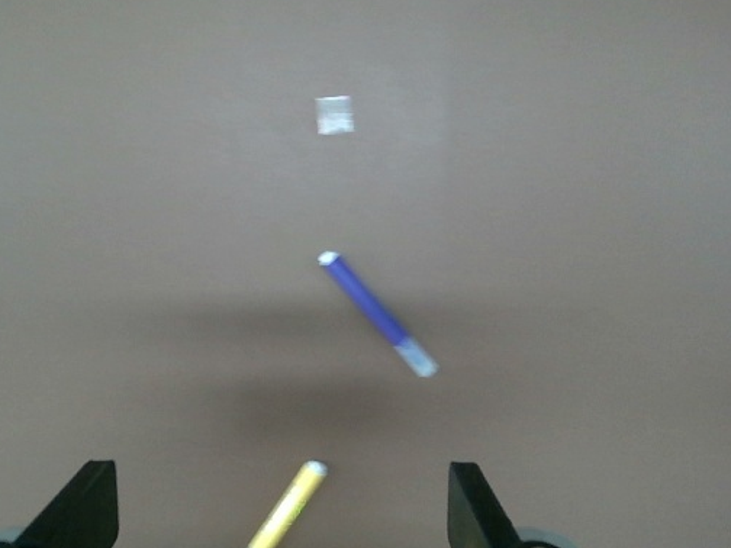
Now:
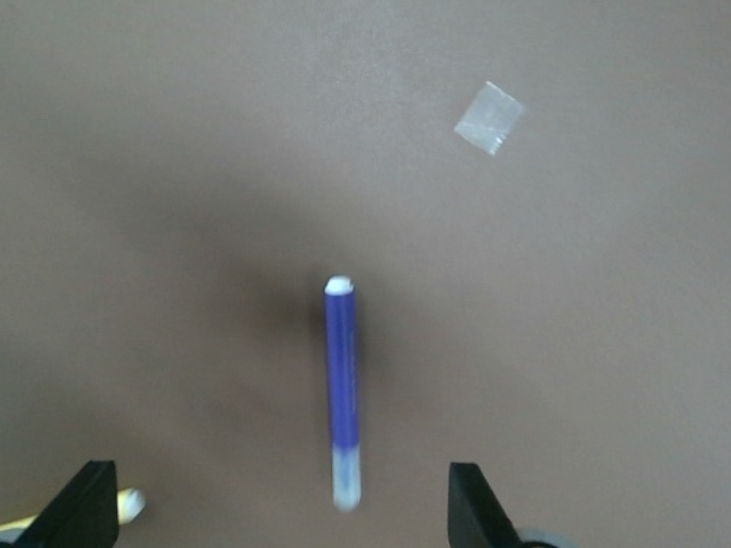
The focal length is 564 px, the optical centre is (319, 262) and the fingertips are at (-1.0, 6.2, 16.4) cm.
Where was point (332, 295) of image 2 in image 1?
[328, 264]
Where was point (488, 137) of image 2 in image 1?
[340, 124]
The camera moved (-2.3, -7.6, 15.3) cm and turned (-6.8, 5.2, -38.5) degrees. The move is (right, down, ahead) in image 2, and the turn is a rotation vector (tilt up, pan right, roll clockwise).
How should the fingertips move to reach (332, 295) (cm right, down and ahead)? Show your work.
In image 1: (328, 264)
Lens distortion: small
With the camera's turn undone = (328, 264) rotated by (6.8, -5.2, 38.5) degrees = (299, 190)
Parallax in y = 190 - 295 = -105 px
Pixels from centre = 190 - 262 = -72 px
Depth = (focal length × move down - pixels from centre × move ahead) / parallax = (564 × (-7.6) - (-72) × 15.3) / (-105) = (-4286.4 - (-1101.6)) / (-105) = -3184.8 / (-105) = 30.3 cm
Right of the camera = (x - centre x) × depth / focal length = (332 - 319) × 30.3 / 564 = 0.7 cm
Down from the camera = (y - centre y) × depth / focal length = (295 - 262) × 30.3 / 564 = 1.8 cm
Offset = (right, down, depth) - fingertips = (0.7, 1.8, 30.3) - (-1.0, 6.2, 16.4) = (1.7, -4.4, 13.9) cm
Between the fingers? no
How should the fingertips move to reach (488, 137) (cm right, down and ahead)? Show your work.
In image 1: (340, 124)
Lens distortion: small
With the camera's turn undone = (340, 124) rotated by (6.8, -5.2, 38.5) degrees = (398, 85)
Parallax in x = 398 - 488 = -90 px
Pixels from centre = 398 - 319 = 79 px
Depth = (focal length × move right - pixels from centre × move ahead) / parallax = (564 × (-2.3) - 79 × 15.3) / (-90) = (-1297.2 - 1208.7) / (-90) = -2505.9 / (-90) = 27.8 cm
Right of the camera = (x - centre x) × depth / focal length = (488 - 319) × 27.8 / 564 = 8.3 cm
Down from the camera = (y - centre y) × depth / focal length = (137 - 262) × 27.8 / 564 = -6.2 cm
Offset = (right, down, depth) - fingertips = (8.3, -6.2, 27.8) - (-1.0, 6.2, 16.4) = (9.3, -12.4, 11.4) cm
Between the fingers? no
